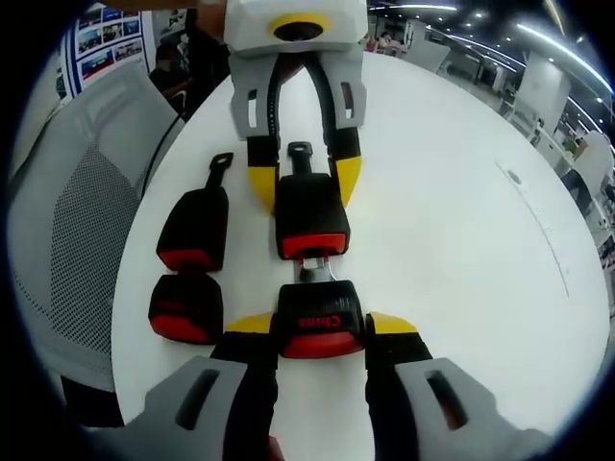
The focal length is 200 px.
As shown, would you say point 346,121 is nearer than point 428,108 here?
Yes

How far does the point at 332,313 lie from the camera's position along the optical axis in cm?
11.1

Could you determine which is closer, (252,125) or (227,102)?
(252,125)

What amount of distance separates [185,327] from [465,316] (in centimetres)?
21.4

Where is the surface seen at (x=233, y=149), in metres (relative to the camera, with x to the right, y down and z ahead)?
(-0.103, -0.106, 0.235)

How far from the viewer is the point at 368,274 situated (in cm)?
15.4

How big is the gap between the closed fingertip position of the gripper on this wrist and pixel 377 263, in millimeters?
68

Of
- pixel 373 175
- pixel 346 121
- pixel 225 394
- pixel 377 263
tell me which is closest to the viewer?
pixel 225 394

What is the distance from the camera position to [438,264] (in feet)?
0.524

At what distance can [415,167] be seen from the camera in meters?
0.225

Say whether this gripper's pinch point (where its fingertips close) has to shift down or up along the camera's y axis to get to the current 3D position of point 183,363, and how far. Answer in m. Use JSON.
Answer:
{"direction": "down", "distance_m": 0.035}

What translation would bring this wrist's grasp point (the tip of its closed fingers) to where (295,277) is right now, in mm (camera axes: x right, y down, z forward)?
(-18, -28, 24)

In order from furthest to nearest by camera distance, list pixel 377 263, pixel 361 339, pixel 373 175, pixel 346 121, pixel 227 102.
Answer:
pixel 227 102 → pixel 373 175 → pixel 377 263 → pixel 346 121 → pixel 361 339

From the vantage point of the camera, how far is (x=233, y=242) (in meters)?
0.165

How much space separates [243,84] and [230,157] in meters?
0.124

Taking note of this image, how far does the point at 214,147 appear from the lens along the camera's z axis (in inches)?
9.51

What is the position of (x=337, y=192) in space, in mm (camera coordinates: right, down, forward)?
(19, -30, 157)

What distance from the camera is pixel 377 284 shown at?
14.8 cm

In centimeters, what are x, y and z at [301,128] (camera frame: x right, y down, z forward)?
(-1.7, -14.3, 25.6)

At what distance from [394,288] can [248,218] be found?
0.139 m

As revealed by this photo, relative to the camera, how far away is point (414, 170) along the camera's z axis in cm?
22.2

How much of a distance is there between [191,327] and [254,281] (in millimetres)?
61

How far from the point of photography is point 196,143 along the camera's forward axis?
251mm

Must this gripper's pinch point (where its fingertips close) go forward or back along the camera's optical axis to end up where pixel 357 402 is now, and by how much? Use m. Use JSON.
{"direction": "back", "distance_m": 0.028}

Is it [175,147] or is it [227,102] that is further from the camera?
[227,102]

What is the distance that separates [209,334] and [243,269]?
6.1 centimetres

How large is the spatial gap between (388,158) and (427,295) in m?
0.167
